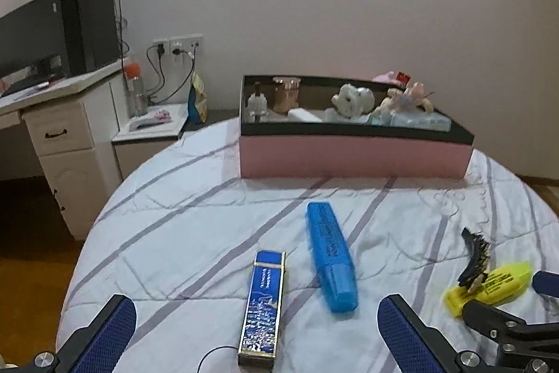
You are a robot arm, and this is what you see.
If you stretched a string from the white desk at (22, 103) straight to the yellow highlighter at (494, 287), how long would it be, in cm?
That's roughly 129.2 cm.

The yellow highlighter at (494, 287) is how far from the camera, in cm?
I'd say 15.4 cm.

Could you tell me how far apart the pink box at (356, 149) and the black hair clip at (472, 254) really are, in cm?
Roughly 15.1 cm in a straight line.

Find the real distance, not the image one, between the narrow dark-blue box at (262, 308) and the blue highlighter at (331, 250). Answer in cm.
Approximately 6.5 cm.

